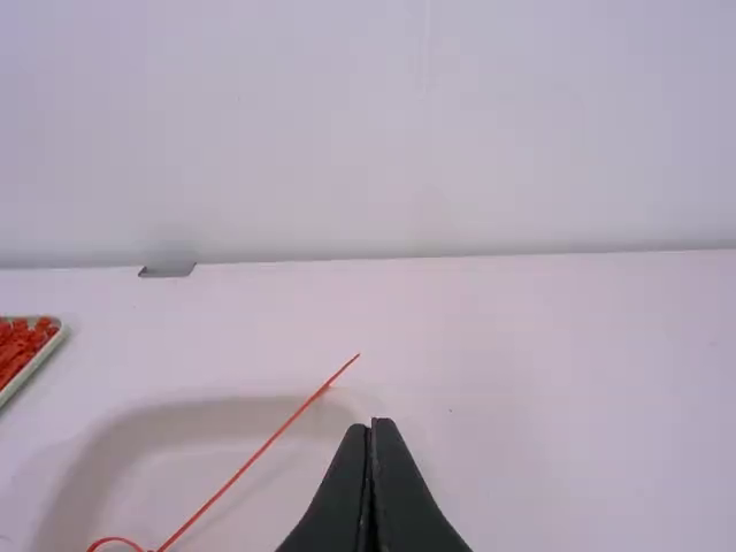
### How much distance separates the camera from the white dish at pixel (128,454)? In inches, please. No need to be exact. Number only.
12

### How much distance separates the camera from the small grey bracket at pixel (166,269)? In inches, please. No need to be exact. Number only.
23

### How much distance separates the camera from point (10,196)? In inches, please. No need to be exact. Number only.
22

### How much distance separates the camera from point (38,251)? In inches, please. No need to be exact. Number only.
23

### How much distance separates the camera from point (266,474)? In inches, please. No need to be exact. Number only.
12

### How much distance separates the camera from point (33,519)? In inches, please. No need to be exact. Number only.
10

